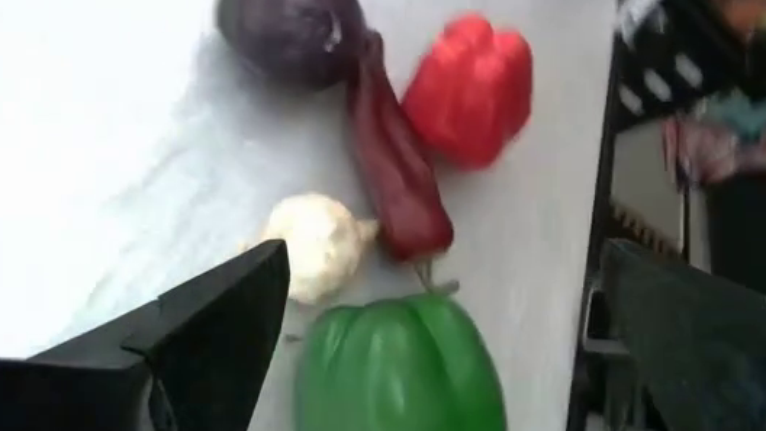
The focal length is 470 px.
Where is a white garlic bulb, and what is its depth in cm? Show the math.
Pixel: (314, 241)
Endpoints: (268, 223), (355, 272)
Size in pixels = sqrt((355 - 268)^2 + (272 - 223)^2) = 100 px
Actual size: about 4.1 cm
Distance from the camera = focal length * actual size / size in pixels = 470 * 4.1 / 100 = 19.3 cm
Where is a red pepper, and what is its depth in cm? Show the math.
Pixel: (470, 87)
Endpoints: (429, 150), (516, 32)
Size in pixels = sqrt((516 - 429)^2 + (150 - 32)^2) = 147 px
Actual size: about 7.3 cm
Distance from the camera = focal length * actual size / size in pixels = 470 * 7.3 / 147 = 23.3 cm
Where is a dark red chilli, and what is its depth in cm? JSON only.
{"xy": [393, 163], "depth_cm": 22.8}
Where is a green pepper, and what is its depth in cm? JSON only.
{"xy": [398, 373], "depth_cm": 15.8}
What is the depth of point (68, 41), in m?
0.20
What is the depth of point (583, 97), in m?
0.40
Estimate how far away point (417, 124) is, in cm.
24.7
